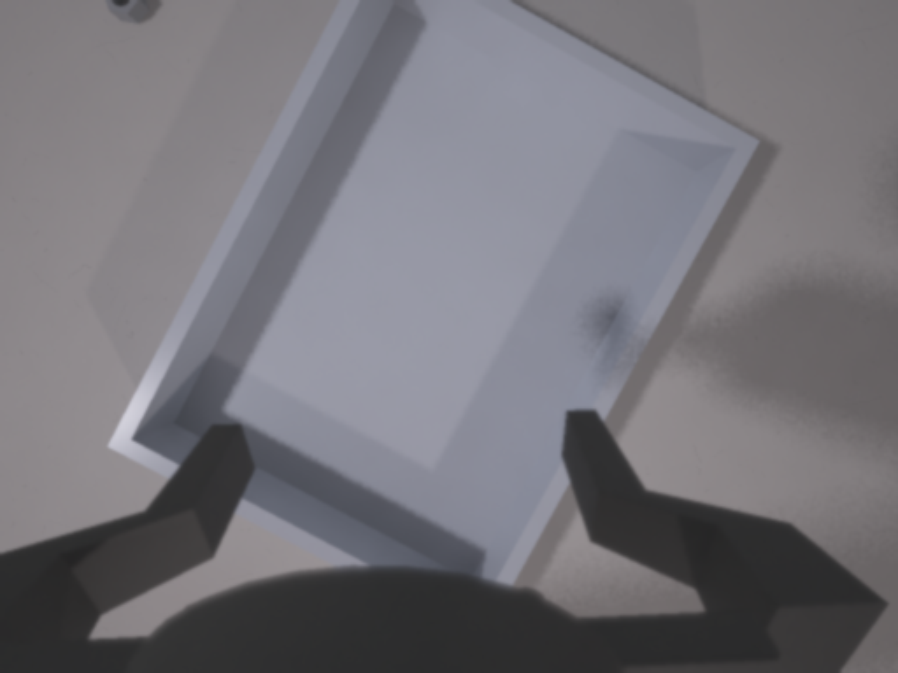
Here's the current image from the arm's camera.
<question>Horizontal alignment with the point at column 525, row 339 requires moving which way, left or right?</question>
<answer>right</answer>
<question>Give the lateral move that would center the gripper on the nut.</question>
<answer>left: 0.146m</answer>
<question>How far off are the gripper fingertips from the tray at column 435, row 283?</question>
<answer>0.147m</answer>
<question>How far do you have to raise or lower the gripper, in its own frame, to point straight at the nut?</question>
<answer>up: 0.102m</answer>
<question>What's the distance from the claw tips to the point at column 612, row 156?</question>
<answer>0.203m</answer>
